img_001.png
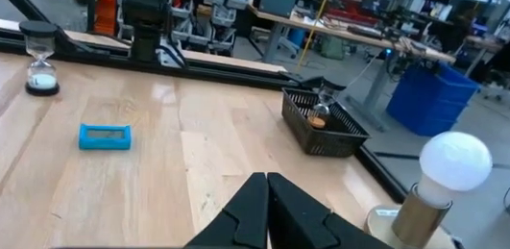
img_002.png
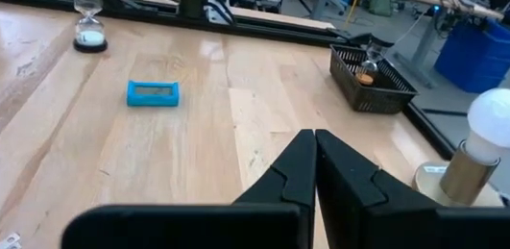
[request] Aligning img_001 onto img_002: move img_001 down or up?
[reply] up
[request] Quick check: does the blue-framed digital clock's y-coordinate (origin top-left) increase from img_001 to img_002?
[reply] no
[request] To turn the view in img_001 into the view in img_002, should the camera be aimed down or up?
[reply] down
